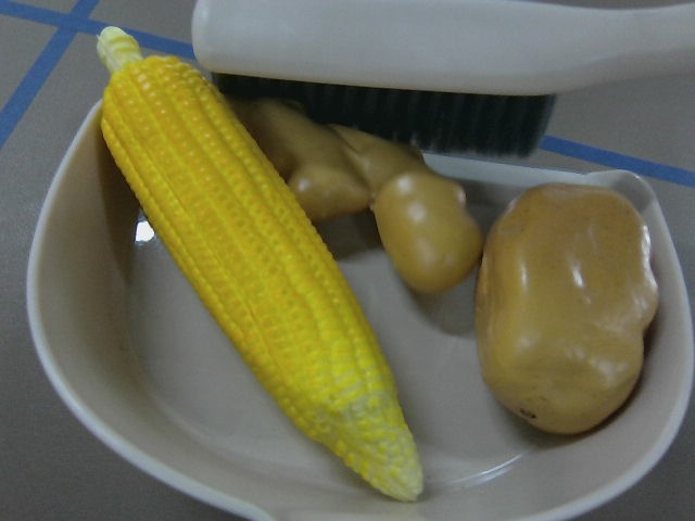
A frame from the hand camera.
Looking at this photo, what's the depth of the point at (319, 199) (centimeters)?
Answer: Close to 19.4 cm.
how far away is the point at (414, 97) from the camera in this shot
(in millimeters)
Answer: The camera is 209 mm from the point at (414, 97).
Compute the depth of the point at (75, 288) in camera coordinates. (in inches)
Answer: Its depth is about 7.2 in.
